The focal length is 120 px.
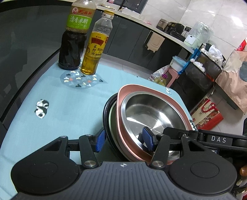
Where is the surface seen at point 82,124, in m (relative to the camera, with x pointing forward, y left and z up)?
(0.235, 0.089, -0.046)

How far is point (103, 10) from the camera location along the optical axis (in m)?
1.135

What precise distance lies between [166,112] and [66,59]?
1.055 ft

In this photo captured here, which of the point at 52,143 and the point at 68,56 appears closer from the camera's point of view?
the point at 52,143

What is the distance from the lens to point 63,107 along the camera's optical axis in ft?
0.798

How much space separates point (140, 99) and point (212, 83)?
3.582 ft

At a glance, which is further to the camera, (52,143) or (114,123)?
(114,123)

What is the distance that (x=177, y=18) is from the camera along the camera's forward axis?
1628mm

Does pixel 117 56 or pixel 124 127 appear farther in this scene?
pixel 117 56

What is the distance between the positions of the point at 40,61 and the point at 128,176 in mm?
601

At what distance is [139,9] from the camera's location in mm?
1571

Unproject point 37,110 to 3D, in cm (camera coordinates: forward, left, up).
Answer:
(20.4, 18.9, -1.7)

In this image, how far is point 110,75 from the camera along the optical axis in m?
0.417

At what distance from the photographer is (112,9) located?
1.153 metres

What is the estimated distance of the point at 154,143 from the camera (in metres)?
0.102

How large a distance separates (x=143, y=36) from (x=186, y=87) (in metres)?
0.943

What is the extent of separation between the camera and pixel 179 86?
3.822 ft
